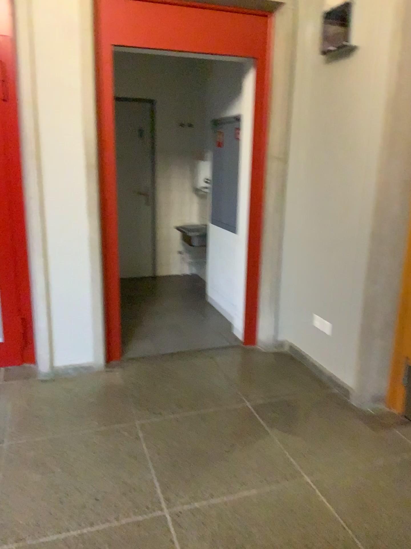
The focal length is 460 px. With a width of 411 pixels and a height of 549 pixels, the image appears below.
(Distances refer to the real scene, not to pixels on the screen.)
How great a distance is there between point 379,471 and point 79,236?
213cm

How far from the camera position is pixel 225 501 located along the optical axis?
1951 millimetres

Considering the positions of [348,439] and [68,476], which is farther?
[348,439]

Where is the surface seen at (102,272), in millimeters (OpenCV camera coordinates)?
(-679, 26, 3041)

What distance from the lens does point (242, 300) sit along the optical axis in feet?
11.8

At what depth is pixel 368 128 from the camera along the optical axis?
8.33 ft

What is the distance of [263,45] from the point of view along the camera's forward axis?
3.06 meters

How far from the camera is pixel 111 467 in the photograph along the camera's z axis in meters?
2.15

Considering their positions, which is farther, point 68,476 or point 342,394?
point 342,394

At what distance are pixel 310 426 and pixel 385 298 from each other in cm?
83

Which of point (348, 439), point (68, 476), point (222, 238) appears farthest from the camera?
point (222, 238)

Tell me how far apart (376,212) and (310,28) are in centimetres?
133

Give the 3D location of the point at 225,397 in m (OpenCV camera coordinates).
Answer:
(0.12, 0.79, 2.83)

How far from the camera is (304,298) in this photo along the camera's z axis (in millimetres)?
3328

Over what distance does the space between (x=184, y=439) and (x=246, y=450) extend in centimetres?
33

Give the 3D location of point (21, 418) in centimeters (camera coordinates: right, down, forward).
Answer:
(-101, 83, 253)

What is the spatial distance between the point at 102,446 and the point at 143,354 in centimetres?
112

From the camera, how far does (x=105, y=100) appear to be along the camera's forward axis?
112 inches

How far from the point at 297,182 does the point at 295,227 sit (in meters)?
0.32

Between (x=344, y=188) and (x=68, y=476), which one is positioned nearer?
(x=68, y=476)

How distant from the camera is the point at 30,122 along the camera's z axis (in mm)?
2672

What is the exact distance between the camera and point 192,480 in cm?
208

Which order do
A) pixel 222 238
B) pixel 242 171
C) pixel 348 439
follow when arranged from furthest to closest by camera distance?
pixel 222 238
pixel 242 171
pixel 348 439
